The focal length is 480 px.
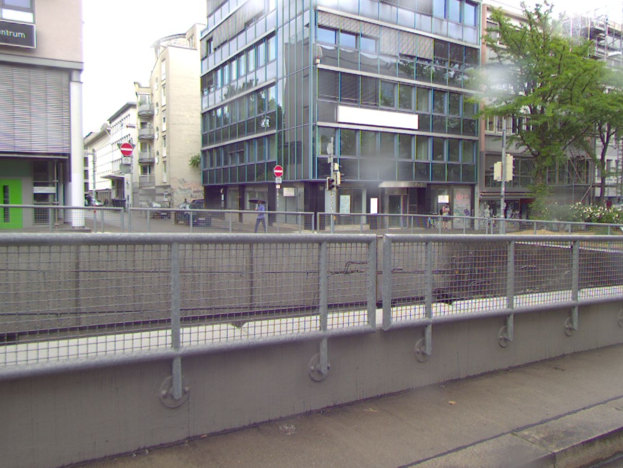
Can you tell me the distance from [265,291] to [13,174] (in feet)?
49.1

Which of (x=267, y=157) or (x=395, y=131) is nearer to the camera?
(x=267, y=157)

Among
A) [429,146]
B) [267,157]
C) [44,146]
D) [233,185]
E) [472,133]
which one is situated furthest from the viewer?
[233,185]

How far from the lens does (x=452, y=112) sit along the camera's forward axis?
111 ft

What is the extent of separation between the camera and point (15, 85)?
62.2 ft

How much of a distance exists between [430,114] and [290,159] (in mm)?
11806

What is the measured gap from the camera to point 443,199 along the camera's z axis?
1320 inches

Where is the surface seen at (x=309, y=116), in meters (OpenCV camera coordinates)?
(-0.12, -6.32, 26.85)

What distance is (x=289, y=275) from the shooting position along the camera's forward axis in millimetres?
12502

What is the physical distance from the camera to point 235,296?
38.5 ft

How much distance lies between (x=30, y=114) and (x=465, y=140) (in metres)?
28.3

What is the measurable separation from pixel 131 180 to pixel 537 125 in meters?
56.6

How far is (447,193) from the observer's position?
1360 inches

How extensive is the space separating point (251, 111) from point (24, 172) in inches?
621

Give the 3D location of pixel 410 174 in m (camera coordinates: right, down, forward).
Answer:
(6.33, -3.68, 31.47)

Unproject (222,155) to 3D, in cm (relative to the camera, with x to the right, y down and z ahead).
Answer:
(-715, -605, 3828)

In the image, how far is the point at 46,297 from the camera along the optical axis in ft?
30.9

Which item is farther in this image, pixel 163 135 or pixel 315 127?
pixel 163 135

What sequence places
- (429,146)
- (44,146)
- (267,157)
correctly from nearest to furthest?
(44,146), (267,157), (429,146)

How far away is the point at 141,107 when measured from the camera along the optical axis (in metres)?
56.5

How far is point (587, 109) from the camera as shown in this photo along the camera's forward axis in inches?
1205

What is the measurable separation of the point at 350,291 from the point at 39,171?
51.4ft

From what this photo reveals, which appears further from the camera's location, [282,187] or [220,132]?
[220,132]
